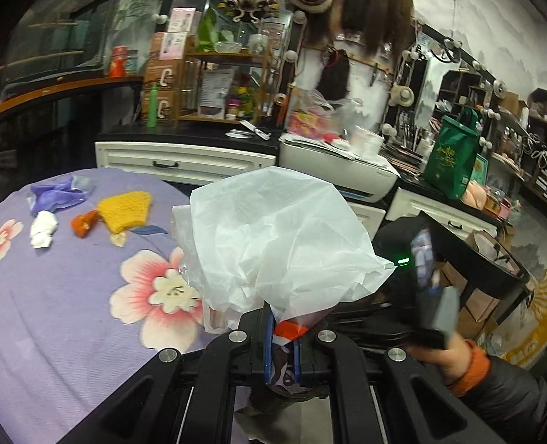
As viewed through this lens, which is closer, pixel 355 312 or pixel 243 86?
pixel 355 312

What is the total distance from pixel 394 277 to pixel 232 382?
149 mm

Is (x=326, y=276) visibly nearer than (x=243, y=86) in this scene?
Yes

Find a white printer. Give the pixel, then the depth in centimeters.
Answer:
[341, 165], 68.4 centimeters

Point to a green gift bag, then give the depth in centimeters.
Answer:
[453, 158], 66.0 centimeters

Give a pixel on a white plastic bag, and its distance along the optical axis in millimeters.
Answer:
[282, 246], 109 millimeters

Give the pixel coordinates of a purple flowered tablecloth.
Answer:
(61, 301)

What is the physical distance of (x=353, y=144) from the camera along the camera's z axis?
70.4 cm

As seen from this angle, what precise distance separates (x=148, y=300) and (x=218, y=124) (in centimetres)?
85.2

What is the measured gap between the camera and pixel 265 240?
116 millimetres

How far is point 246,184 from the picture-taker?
13.3cm

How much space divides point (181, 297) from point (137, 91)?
120.4cm

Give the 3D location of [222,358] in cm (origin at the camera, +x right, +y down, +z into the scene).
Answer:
(-1.8, 4.6, 6.4)

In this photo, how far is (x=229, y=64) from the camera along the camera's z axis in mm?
810

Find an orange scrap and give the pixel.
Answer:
(83,224)

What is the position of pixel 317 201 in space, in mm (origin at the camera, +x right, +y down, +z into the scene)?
(25, -12, 129)

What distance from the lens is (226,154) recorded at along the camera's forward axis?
72.8 centimetres

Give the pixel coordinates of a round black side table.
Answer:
[477,261]

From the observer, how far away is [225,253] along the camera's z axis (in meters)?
0.115

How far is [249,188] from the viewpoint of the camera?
0.433 feet

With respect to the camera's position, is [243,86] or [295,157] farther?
[243,86]

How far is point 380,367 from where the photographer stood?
0.061 meters

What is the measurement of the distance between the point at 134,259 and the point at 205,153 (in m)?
0.553
